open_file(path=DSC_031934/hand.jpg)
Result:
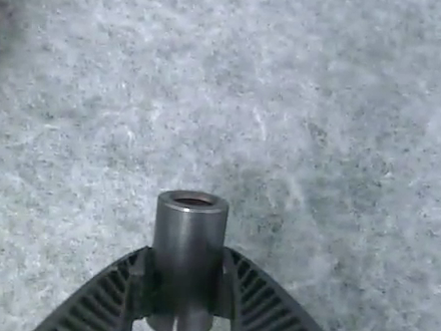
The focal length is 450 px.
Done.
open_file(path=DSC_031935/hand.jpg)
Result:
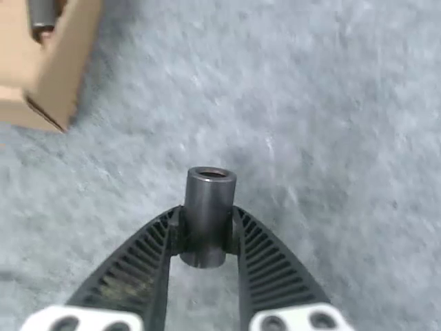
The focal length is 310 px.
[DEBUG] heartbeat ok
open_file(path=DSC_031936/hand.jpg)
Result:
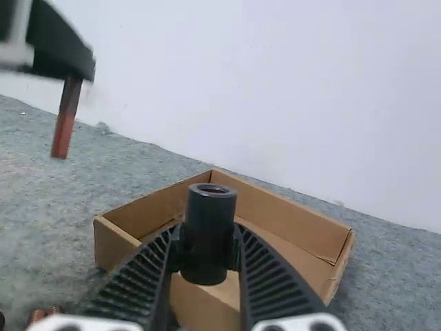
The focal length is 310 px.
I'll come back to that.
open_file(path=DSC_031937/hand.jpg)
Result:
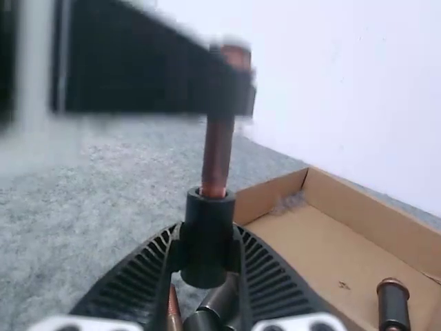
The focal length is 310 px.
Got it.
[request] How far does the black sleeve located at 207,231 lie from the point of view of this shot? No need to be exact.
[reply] The camera is 0.11 m from the black sleeve located at 207,231.
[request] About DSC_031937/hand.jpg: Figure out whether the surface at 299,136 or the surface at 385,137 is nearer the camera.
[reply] Pretty sure it's the surface at 385,137.
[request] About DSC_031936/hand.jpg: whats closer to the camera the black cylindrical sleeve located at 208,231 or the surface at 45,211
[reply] It's the black cylindrical sleeve located at 208,231.
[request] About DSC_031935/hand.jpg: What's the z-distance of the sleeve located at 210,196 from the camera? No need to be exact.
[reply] I'd say 0.12 m.
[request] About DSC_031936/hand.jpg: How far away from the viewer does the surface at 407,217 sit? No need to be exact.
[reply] I'd estimate 0.44 m.
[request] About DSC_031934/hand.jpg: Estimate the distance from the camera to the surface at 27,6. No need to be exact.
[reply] Its depth is about 0.18 m.
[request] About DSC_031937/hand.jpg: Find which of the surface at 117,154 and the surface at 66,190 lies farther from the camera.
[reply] Farther: the surface at 117,154
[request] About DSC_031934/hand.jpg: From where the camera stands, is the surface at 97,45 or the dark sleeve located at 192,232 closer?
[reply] The dark sleeve located at 192,232, I think.
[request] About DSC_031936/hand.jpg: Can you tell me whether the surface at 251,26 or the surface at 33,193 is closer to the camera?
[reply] The surface at 33,193 is the nearer one.
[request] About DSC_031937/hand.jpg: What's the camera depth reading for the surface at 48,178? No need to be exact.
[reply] 0.33 m or so.
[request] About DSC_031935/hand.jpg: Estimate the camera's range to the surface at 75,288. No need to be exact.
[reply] 0.15 m from the camera.
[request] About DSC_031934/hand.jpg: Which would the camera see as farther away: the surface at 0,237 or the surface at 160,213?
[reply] It would be the surface at 0,237.
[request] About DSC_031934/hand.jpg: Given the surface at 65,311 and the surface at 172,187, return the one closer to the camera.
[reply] Looks like the surface at 65,311.
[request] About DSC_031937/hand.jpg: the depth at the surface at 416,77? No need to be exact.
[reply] Close to 0.40 m.
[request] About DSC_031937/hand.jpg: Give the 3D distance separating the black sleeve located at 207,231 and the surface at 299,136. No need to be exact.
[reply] Roughly 0.42 m in a straight line.
